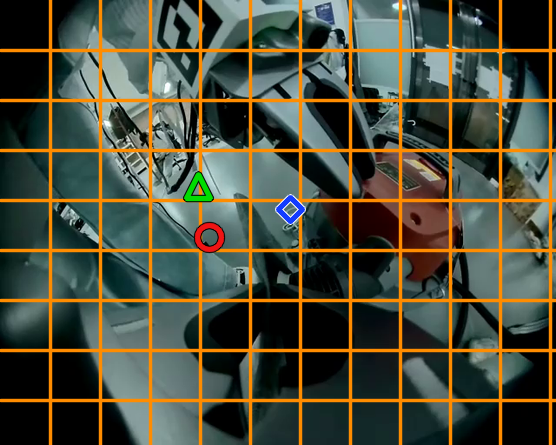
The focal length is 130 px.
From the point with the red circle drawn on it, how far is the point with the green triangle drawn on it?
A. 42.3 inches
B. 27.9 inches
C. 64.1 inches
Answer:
B.
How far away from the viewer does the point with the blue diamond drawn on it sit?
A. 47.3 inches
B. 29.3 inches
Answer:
B.
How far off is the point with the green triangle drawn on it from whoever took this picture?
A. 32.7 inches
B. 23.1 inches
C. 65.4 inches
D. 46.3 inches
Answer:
D.
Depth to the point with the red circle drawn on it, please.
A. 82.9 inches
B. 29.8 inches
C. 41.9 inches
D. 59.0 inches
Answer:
B.
